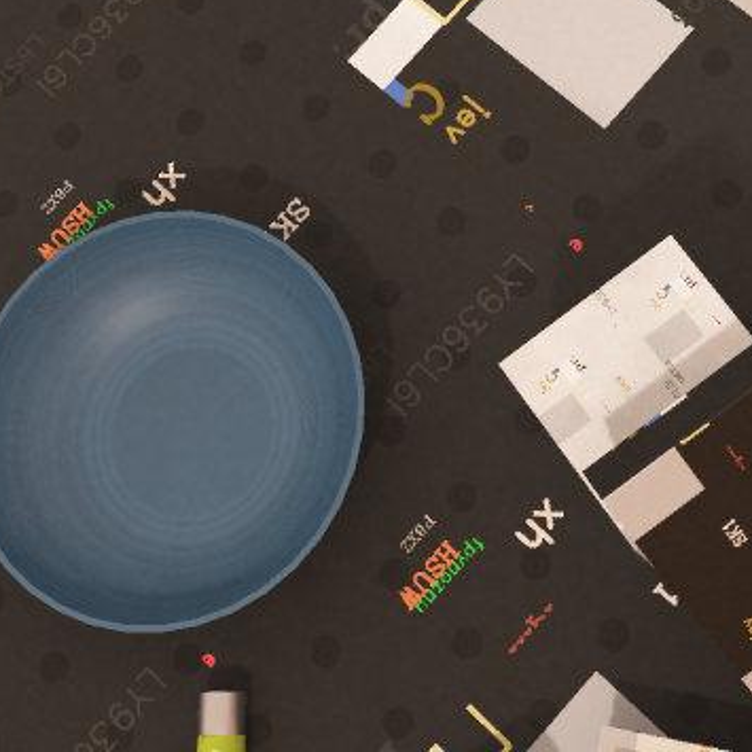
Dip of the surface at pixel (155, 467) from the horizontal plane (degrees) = 0 degrees
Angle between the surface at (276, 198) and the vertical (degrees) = 90 degrees
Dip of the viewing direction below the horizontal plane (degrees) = 71 degrees
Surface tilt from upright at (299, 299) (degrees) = 42 degrees
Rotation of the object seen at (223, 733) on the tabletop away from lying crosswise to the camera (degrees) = 90 degrees
